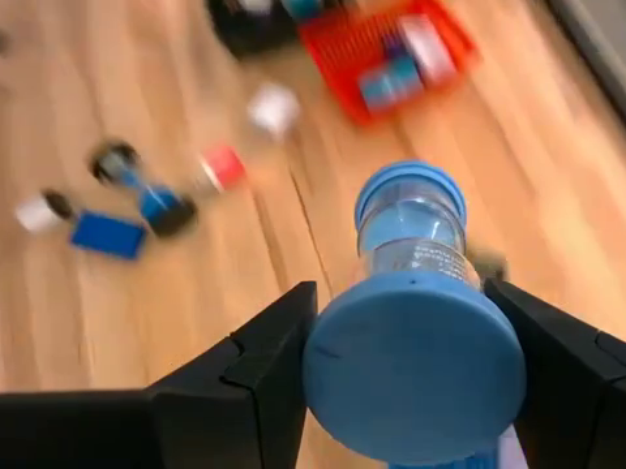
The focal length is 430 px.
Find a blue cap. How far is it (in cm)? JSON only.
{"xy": [415, 378], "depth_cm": 7.8}
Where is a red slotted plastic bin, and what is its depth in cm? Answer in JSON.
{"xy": [342, 37], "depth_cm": 45.5}
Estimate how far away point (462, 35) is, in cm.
44.3
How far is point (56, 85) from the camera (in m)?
0.472
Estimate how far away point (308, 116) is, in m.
0.464
